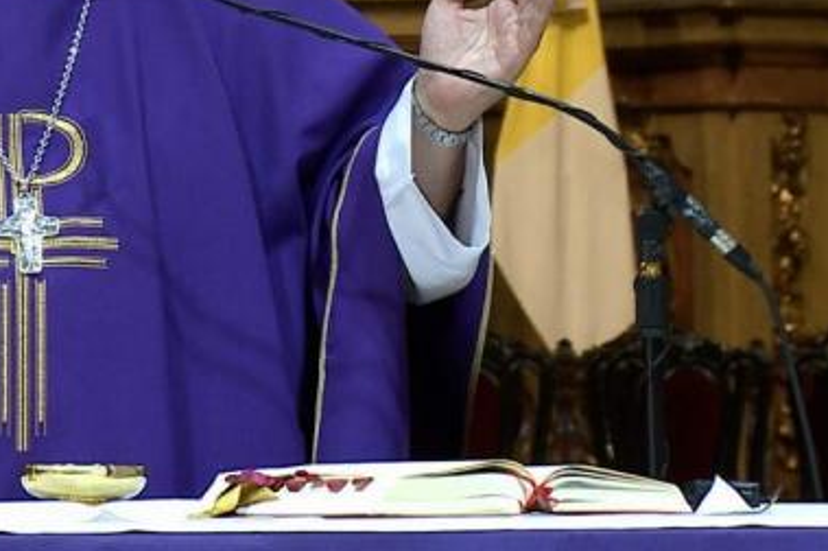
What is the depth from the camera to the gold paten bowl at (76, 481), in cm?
393.2
